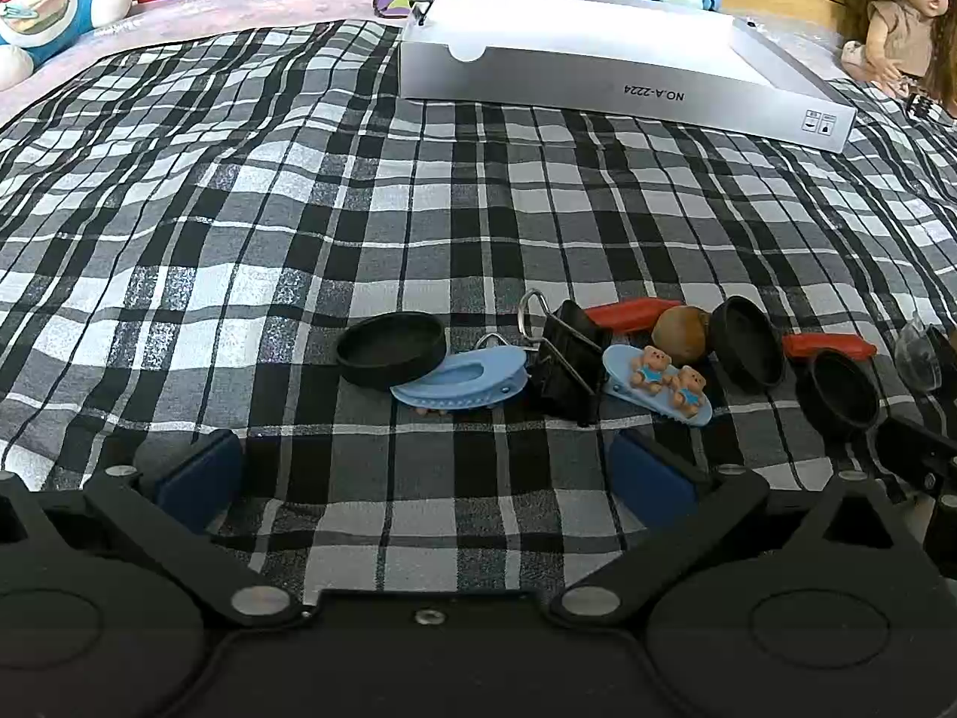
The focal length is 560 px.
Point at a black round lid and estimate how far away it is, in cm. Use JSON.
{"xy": [388, 348], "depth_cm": 17.2}
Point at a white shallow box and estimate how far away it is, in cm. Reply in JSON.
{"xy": [543, 56], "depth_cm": 28.7}
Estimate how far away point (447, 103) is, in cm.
31.1
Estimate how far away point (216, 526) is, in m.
0.132
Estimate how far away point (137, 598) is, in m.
0.054
